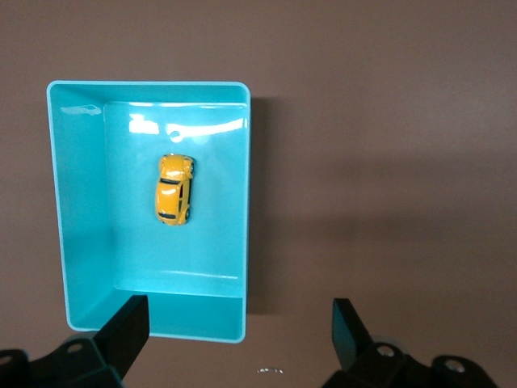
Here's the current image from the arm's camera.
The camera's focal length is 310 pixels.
estimated width of the car at (174, 189)	5 cm.
3D distance between the bin at (81, 210) and the car at (174, 189)	13 cm.
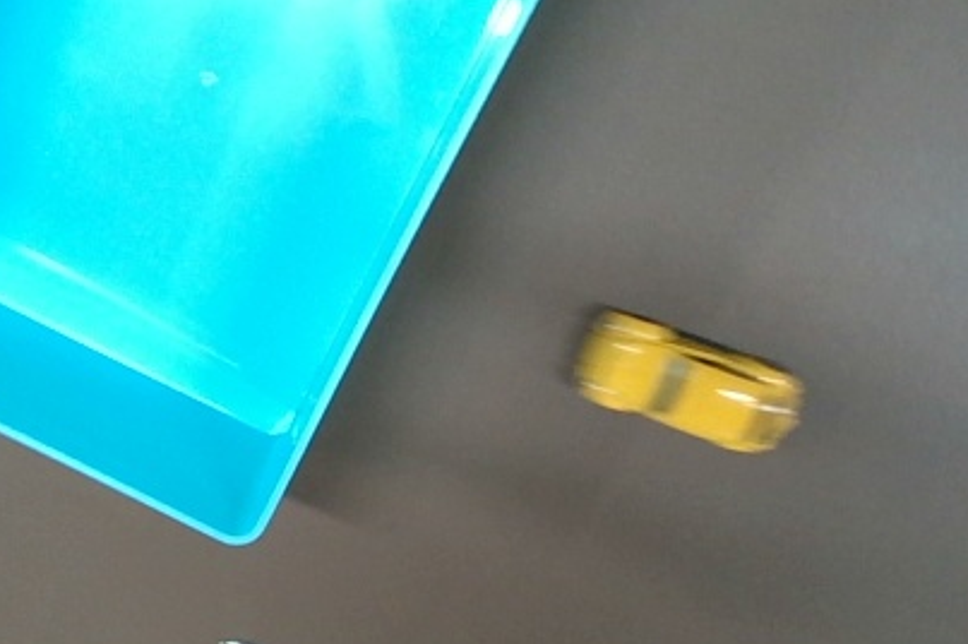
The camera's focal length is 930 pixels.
3D distance between the bin at (214, 167) and the car at (688, 380)	25 cm.
